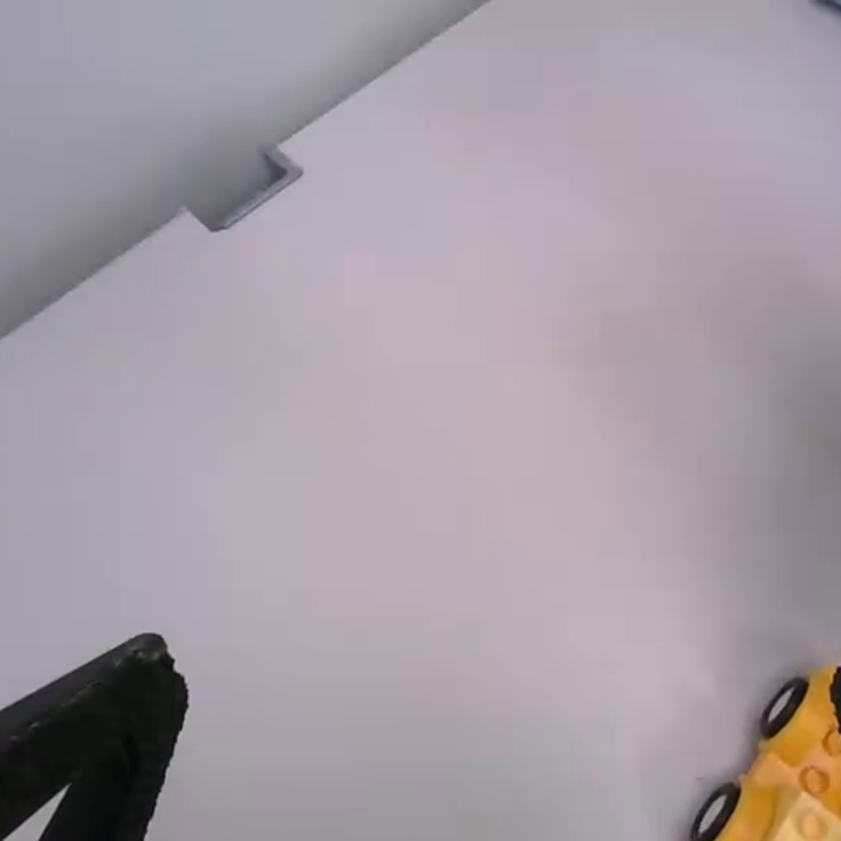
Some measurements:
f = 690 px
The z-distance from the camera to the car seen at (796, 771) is 24 centimeters.
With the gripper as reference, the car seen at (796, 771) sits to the right.
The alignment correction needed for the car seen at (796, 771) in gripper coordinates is 11 centimeters right and 15 centimeters down.
